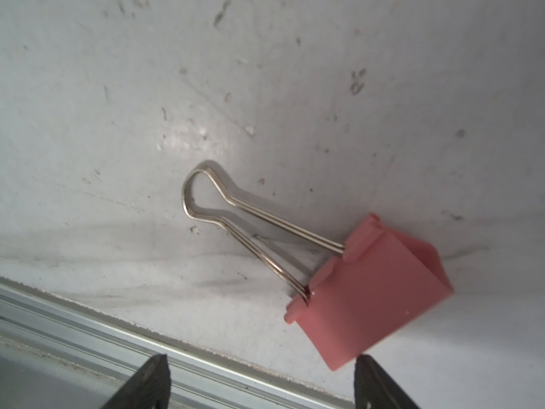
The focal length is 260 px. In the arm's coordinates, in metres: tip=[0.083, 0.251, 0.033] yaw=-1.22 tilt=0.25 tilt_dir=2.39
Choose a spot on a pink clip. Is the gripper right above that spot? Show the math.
Pink clip: pixel (371, 295)
Spot straight below the gripper: (274, 319)
Error right in the picture ~ 0.031 m
Error up in the picture ~ 0.035 m
Picture right, in the arm's axes = (cos(yaw), sin(yaw)) = (cos(-1.22), sin(-1.22)) = (0.344, -0.939)
Picture up, in the arm's axes = (-sin(yaw), cos(yaw)) = (0.939, 0.344)
Move = error right * picture right + error up * picture up = 0.031 * (0.344, -0.939) + 0.035 * (0.939, 0.344) = (0.044, -0.017) m
Goal = tip + move = (0.083, 0.251) + (0.044, -0.017) = (0.127, 0.234) m
Length of the move = sqrt(0.044**2 + (-0.017)**2) = 0.047 m
Lined up (within 0.02 m)? 0.047 >= 0.02, so no
